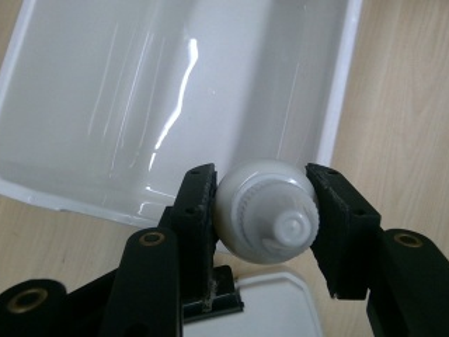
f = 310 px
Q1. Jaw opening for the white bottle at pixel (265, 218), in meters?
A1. ~0.029m

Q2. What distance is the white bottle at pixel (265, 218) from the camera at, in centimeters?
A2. ~8.0cm

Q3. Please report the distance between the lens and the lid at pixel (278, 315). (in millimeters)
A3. ~238mm

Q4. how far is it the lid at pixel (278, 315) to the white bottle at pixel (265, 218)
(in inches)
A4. ~7.5in

